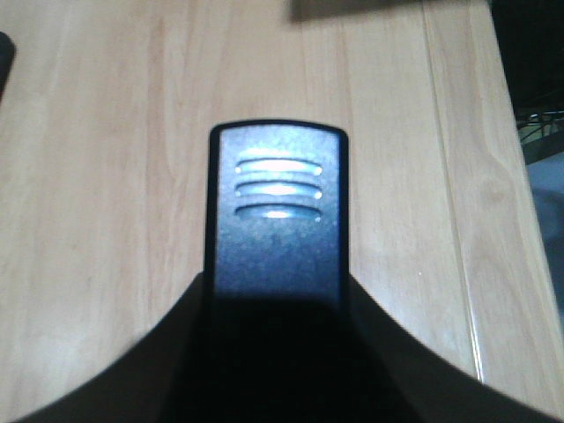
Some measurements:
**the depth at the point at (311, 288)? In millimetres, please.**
Around 91 millimetres.

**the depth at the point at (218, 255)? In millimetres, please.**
Around 93 millimetres.

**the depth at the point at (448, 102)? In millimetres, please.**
Around 242 millimetres.

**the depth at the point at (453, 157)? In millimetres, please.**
Around 231 millimetres.

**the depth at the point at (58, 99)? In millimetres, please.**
Around 268 millimetres.

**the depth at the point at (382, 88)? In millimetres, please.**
Around 249 millimetres.

